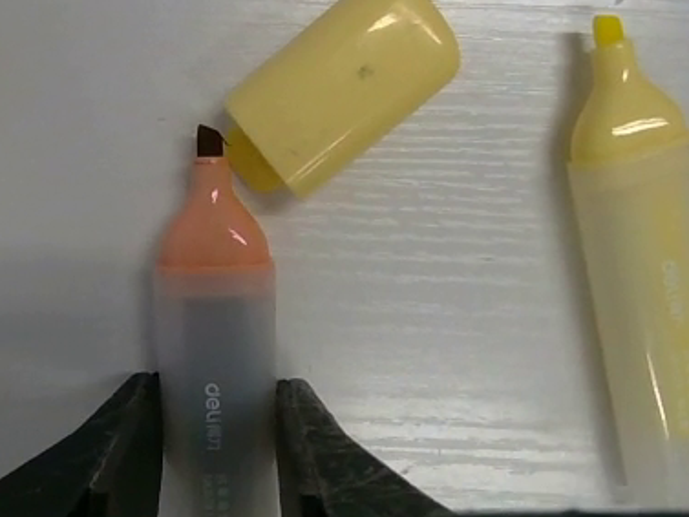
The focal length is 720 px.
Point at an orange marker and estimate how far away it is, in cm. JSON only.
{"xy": [216, 271], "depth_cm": 13.6}
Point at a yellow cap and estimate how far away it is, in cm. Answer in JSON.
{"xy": [379, 52], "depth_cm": 12.4}
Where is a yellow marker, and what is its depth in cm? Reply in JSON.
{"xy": [635, 161], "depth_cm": 13.3}
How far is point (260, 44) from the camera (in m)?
0.136
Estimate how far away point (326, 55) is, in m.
0.123
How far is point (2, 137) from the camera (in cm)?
13.7
